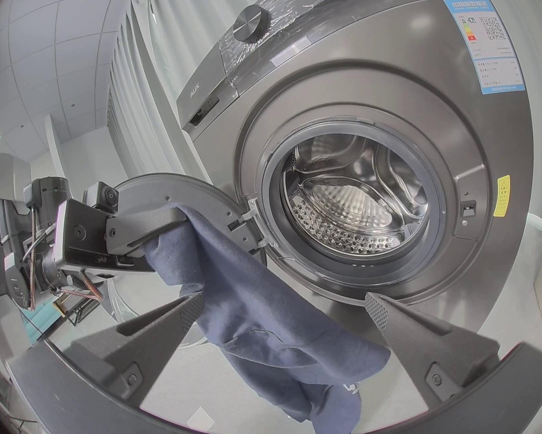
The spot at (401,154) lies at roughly 0.167 m from the camera.
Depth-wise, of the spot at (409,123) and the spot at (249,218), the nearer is the spot at (409,123).
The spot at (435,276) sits 0.209 m from the camera.
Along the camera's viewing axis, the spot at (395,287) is 0.270 m out.
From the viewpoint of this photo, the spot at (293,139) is 0.245 m away.
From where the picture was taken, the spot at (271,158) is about 0.289 m away.
